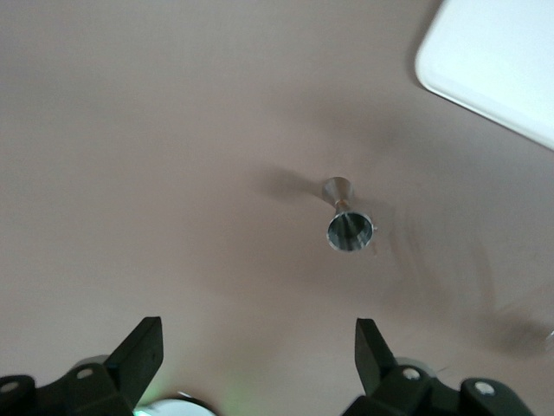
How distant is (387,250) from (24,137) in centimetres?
51.1

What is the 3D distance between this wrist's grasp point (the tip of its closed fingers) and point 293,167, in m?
0.299

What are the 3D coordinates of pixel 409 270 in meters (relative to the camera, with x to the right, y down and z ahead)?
(0.192, 0.088, 0.498)

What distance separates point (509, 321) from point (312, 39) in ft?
1.712

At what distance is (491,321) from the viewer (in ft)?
1.753

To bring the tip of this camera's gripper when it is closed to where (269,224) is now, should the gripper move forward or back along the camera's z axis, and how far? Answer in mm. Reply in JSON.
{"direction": "forward", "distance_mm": 309}

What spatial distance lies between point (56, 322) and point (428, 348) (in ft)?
2.071

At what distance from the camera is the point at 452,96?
1.292 ft

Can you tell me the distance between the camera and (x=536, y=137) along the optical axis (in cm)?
41.1

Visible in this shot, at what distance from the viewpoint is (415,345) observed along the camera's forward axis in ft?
1.836

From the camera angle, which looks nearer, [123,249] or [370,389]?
[370,389]

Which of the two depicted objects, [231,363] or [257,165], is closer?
[257,165]

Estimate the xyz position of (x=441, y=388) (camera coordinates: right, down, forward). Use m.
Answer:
(0.051, 0.056, 0.105)

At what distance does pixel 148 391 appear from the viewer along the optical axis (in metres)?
0.629

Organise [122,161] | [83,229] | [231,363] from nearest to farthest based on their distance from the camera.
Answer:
[122,161]
[83,229]
[231,363]

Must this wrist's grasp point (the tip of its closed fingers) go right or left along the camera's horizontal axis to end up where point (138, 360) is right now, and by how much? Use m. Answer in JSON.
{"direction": "left", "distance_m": 0.044}

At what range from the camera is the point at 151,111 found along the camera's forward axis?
1.351 ft

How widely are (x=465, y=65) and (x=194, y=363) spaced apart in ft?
1.992

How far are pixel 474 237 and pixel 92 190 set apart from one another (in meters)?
0.538

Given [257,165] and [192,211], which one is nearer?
[257,165]

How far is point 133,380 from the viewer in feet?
0.404

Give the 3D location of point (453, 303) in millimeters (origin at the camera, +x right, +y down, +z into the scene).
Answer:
(271, 144, 522)

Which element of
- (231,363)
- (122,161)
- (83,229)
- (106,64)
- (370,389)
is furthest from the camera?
(231,363)

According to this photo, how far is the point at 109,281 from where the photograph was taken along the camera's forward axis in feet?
1.715

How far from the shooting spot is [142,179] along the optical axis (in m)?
0.450

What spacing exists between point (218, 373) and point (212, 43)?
0.533 m

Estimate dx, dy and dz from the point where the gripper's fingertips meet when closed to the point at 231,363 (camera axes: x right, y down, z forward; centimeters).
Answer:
(-7.5, 20.6, 42.6)
